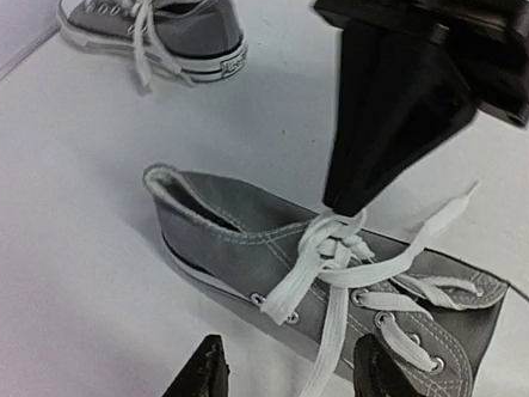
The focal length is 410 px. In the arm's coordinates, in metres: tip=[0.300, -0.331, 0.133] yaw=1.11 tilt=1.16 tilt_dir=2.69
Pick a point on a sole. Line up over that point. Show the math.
Sole: at (205, 71)
Where the gripper would land: (303, 395)
Offset right in the image ~ -0.080 m
Offset up in the image ~ 0.245 m
Image right, in the arm's axes = (cos(yaw), sin(yaw)) = (cos(1.11), sin(1.11)) = (0.445, 0.896)
Image up, in the arm's axes = (-sin(yaw), cos(yaw)) = (-0.896, 0.445)
Move = offset right * image right + offset up * image up = -0.080 * (0.445, 0.896) + 0.245 * (-0.896, 0.445) = (-0.255, 0.037) m
Target = tip + move = (0.300, -0.331) + (-0.255, 0.037) = (0.045, -0.294) m
Distance to move = sqrt((-0.255)**2 + 0.037**2) = 0.258 m
Lined up to begin with (within 0.02 m)? 0.258 >= 0.02, so no
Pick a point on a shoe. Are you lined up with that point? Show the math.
Shoe: at (177, 32)
Where the gripper would land: (303, 395)
Offset right in the image ~ -0.102 m
Offset up in the image ~ 0.260 m
Image right, in the arm's axes = (cos(yaw), sin(yaw)) = (cos(1.11), sin(1.11)) = (0.445, 0.896)
Image up, in the arm's axes = (-sin(yaw), cos(yaw)) = (-0.896, 0.445)
Move = offset right * image right + offset up * image up = -0.102 * (0.445, 0.896) + 0.260 * (-0.896, 0.445) = (-0.278, 0.024) m
Target = tip + move = (0.300, -0.331) + (-0.278, 0.024) = (0.022, -0.307) m
Distance to move = sqrt((-0.278)**2 + 0.024**2) = 0.279 m
Lined up (within 0.02 m)? 0.279 >= 0.02, so no
